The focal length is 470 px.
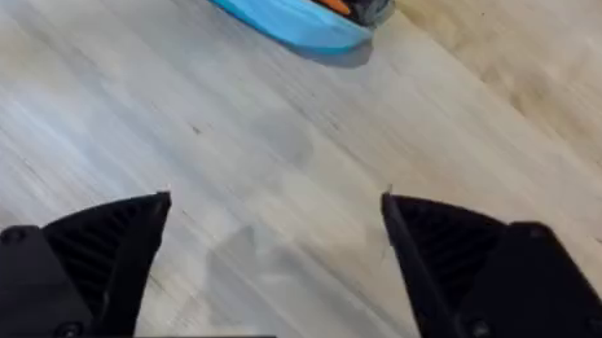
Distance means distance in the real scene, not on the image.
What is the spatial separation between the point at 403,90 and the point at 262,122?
0.440 ft

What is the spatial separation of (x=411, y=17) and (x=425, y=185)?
15.9cm

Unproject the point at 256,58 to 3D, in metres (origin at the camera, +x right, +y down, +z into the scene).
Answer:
(-0.042, -0.104, 0.442)

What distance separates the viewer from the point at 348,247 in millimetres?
429

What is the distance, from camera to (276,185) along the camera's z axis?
0.431 m

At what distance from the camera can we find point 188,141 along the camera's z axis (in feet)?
1.414

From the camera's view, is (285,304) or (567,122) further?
(567,122)

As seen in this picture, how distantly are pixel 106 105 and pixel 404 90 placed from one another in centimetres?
27.7

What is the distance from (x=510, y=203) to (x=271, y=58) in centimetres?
25.5

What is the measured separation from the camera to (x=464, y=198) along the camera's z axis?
438mm

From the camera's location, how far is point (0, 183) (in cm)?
41.9

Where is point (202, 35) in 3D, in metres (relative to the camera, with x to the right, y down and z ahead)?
(-0.093, -0.126, 0.441)

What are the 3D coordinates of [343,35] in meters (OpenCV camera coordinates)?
(0.035, -0.111, 0.396)

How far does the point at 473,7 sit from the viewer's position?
17.95 inches

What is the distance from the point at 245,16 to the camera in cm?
42.7

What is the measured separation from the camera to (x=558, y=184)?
1.456 ft

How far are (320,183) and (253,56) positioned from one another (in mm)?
134

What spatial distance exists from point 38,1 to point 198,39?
160 mm

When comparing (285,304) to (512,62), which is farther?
(512,62)

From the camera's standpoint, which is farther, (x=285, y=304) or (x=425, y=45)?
(x=425, y=45)

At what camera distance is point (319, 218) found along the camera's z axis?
43.0 cm
